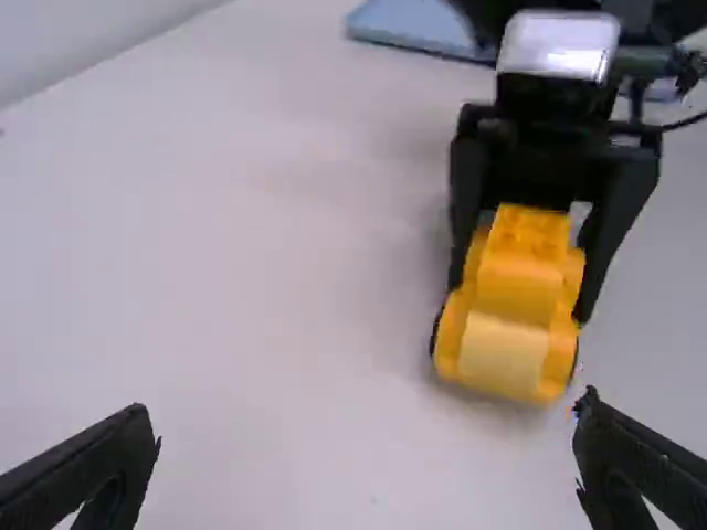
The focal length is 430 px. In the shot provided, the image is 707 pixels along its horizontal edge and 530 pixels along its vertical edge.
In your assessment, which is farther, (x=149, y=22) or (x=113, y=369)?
(x=149, y=22)

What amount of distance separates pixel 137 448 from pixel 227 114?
1.084ft

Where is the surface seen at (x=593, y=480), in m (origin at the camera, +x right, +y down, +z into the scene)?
(0.047, 0.043, 0.087)

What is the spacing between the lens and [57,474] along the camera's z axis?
0.066m

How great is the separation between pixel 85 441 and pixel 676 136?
49.8cm

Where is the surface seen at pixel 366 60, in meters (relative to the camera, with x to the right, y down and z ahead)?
(0.003, -0.225, 0.462)

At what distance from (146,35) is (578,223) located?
0.488m

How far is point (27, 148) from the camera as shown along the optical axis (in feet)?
1.018

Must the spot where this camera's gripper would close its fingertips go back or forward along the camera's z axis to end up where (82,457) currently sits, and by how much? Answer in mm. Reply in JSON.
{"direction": "back", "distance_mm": 24}

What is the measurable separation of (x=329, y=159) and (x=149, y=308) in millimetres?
171

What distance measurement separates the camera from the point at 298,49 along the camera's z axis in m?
0.469

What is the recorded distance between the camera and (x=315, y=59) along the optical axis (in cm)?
45.4

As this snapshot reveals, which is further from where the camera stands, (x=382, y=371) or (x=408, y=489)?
(x=382, y=371)

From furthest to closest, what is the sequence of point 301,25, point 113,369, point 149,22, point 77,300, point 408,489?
point 301,25 > point 149,22 > point 77,300 > point 113,369 > point 408,489

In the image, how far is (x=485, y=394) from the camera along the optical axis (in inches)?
8.09

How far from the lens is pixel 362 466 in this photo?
0.586 feet

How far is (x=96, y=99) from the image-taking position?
0.364 metres

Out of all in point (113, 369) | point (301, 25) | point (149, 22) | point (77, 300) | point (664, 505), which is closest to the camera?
point (664, 505)

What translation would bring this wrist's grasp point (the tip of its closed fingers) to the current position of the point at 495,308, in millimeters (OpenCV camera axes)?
(54, -18, 83)

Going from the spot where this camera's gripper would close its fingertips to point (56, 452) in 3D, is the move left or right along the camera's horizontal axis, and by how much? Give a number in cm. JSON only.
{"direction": "left", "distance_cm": 5.0}

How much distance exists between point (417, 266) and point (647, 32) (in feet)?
0.499

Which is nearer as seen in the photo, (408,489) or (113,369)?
(408,489)

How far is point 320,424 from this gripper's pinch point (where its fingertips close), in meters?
0.102

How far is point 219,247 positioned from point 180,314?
0.051m

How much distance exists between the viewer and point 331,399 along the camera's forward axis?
198mm

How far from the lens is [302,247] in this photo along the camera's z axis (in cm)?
26.2

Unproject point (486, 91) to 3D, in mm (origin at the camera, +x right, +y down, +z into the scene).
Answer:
(125, -181, 435)
